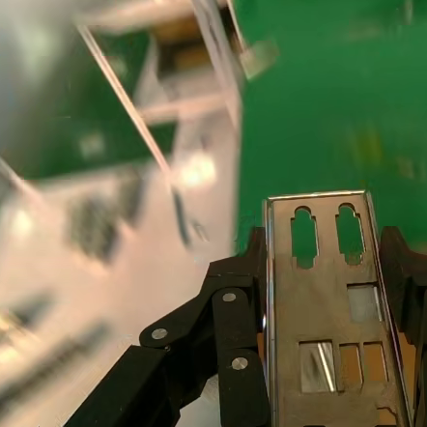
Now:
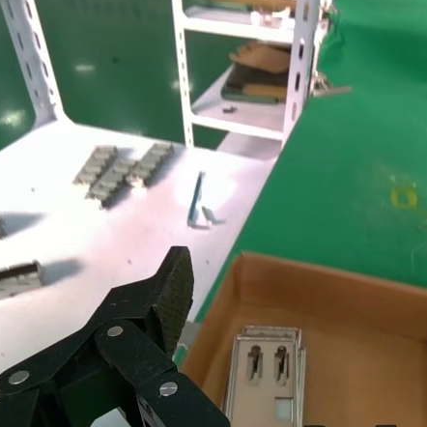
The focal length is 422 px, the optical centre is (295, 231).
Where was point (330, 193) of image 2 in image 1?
[302, 174]
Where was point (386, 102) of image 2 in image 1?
[318, 49]
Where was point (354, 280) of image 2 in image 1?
hidden
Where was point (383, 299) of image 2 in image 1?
hidden
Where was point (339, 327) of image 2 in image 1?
hidden
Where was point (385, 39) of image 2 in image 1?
out of view
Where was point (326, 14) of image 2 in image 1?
out of view
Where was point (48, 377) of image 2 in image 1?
on the gripper
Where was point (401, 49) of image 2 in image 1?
out of view
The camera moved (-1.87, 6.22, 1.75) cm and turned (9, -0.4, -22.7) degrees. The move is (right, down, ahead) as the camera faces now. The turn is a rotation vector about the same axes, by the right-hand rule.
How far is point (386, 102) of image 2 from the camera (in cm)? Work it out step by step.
Same point in image 1: (318, 49)
Lens distortion: small
With the camera's turn undone = (318, 49) rotated by (-9, 0.4, 22.7) degrees = (372, 143)
Shift in y = 143 − 102 = 41 px
Pixels from centre = 143 − 231 = -88 px
Depth = (focal length × move down − pixels from centre × move ahead) ÷ shift = (422 × 6.22 − (-88) × 1.75) ÷ 41 = (2624.84 − (-154)) ÷ 41 = 2778.84 ÷ 41 = 67.8 cm
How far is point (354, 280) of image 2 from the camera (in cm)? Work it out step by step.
Same point in image 1: hidden, so can't triangulate
Depth ≈ 32.7 cm
